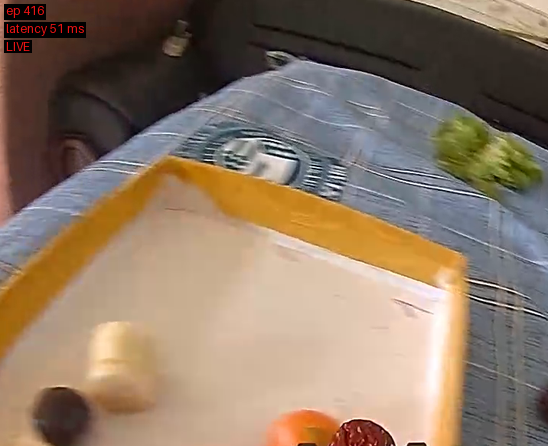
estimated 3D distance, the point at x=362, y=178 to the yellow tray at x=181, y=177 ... 0.175m
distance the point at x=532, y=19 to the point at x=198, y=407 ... 1.708m
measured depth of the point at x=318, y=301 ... 0.295m
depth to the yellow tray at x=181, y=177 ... 0.345m
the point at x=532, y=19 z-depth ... 1.389m
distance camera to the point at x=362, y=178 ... 0.436m
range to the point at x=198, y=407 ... 0.217m
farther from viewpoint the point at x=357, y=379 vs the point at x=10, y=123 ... The point at x=10, y=123
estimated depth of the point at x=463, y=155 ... 0.520m
